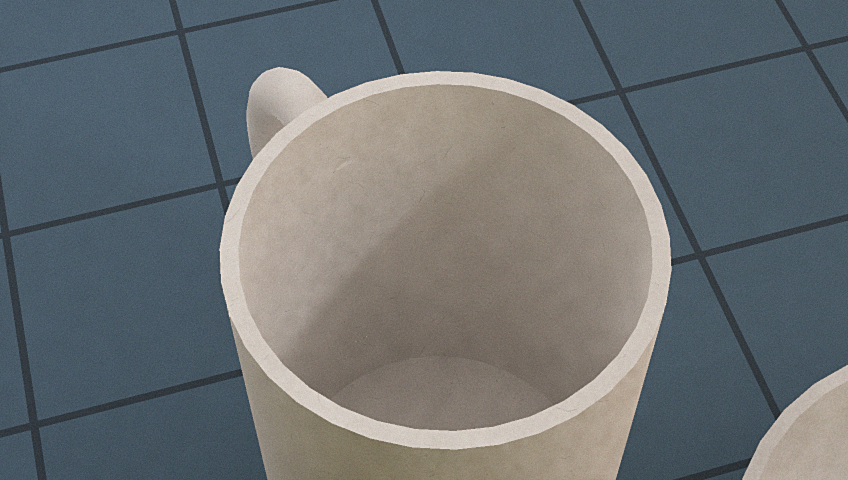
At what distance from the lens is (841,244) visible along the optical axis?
13.57 inches

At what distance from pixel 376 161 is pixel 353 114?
17 millimetres

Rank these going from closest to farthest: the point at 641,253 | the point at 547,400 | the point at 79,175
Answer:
the point at 641,253
the point at 547,400
the point at 79,175

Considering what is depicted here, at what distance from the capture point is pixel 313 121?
0.772 feet

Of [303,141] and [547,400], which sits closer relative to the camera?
[303,141]

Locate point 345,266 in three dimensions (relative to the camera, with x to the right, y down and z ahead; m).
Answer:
(-0.016, 0.005, 0.278)

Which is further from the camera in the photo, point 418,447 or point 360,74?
point 360,74

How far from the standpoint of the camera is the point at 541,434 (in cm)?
20.3

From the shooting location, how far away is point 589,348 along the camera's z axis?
0.916 ft

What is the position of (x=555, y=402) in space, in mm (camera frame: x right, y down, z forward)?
(30, 37, 313)

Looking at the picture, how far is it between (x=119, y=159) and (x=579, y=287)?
0.480ft

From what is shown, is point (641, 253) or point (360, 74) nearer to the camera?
point (641, 253)

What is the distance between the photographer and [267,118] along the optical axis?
27.4 cm

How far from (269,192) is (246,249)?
0.012m

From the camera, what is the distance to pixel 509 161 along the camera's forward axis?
0.255m

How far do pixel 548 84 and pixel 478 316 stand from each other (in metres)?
0.094

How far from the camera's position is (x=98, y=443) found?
1.031ft

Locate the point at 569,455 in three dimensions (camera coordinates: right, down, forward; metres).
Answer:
(0.023, 0.034, 0.216)

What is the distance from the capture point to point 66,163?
359mm

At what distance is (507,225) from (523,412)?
6.1 cm

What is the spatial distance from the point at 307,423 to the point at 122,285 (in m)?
0.141

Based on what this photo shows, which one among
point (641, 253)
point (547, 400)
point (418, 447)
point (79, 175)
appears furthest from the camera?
point (79, 175)

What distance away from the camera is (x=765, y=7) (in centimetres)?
39.0
